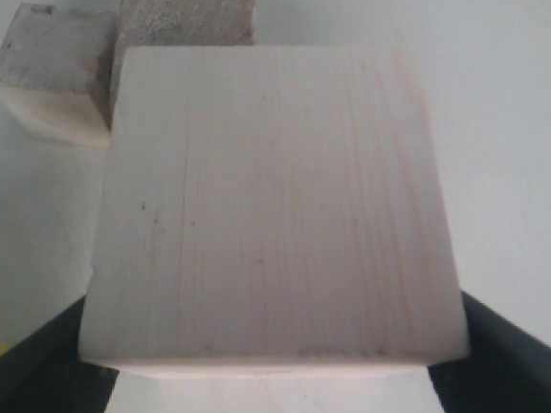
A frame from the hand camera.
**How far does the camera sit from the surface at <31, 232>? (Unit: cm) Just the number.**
19.1

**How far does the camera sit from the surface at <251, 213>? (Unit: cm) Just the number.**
8.9

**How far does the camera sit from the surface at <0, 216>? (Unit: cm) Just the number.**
19.4

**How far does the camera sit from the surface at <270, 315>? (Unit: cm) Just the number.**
8.1

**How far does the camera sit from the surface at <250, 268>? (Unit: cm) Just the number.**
8.4

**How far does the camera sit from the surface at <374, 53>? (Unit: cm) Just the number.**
10.5

